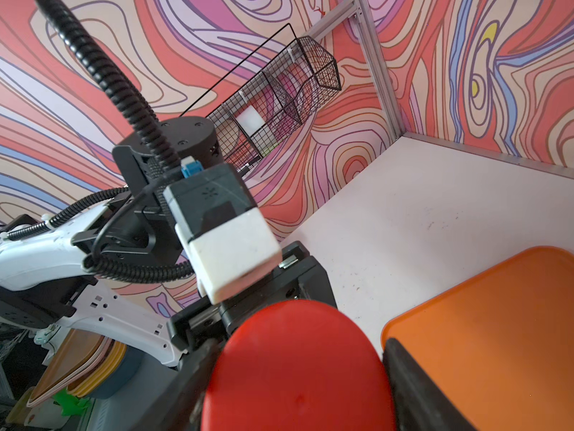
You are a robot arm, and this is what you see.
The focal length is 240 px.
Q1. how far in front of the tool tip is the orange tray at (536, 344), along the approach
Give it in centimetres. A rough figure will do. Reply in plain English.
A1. Around 16 centimetres to go.

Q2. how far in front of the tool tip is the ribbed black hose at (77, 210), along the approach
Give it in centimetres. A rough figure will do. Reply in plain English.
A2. Around 18 centimetres to go.

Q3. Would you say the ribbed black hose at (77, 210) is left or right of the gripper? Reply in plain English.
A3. Left for the ribbed black hose at (77, 210).

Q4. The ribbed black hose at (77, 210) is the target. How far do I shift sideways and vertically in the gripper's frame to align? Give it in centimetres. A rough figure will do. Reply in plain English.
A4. Move 25 centimetres left and 3 centimetres down.

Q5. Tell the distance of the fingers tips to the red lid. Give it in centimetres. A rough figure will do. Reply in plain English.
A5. 2 centimetres.

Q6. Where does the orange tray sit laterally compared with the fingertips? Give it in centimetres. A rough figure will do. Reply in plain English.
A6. Estimate: 31 centimetres right.

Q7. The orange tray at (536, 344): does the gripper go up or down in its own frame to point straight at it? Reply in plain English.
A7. It's down.

